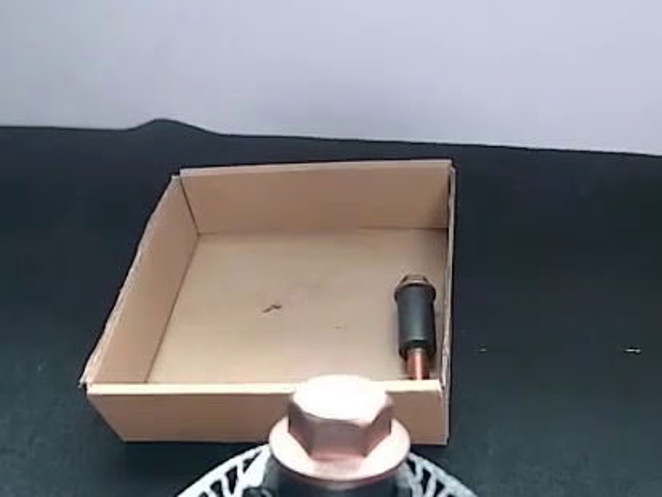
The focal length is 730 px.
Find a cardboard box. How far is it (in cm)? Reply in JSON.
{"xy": [265, 274], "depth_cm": 40.7}
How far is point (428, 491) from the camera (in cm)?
11.7
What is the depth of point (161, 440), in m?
0.34
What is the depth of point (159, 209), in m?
0.40
